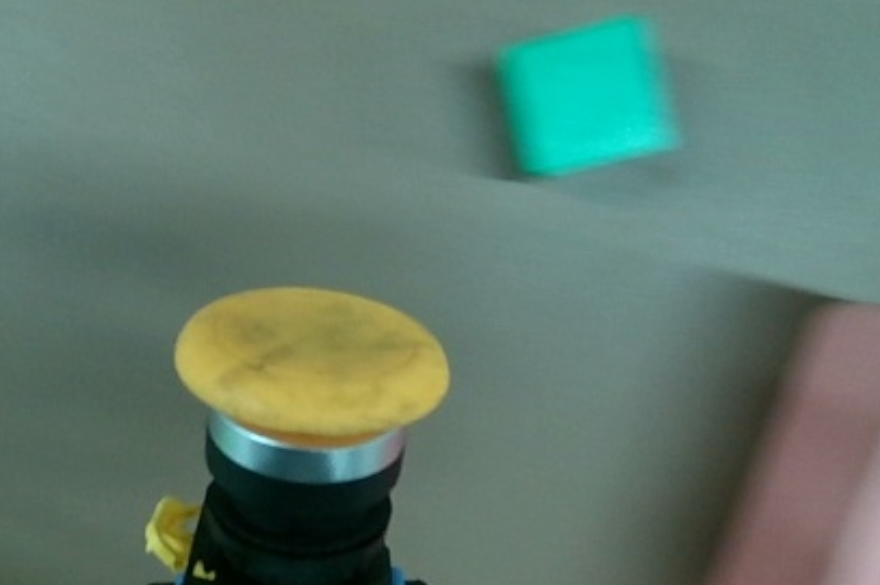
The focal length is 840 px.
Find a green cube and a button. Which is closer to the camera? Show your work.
Green cube: pixel (586, 98), depth: about 29.5 cm
Button: pixel (304, 464), depth: about 12.0 cm
Comparison: 12.0 < 29.5
Closer: button
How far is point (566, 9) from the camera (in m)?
0.341
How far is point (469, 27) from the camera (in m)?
0.346
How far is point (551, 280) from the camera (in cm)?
35.7
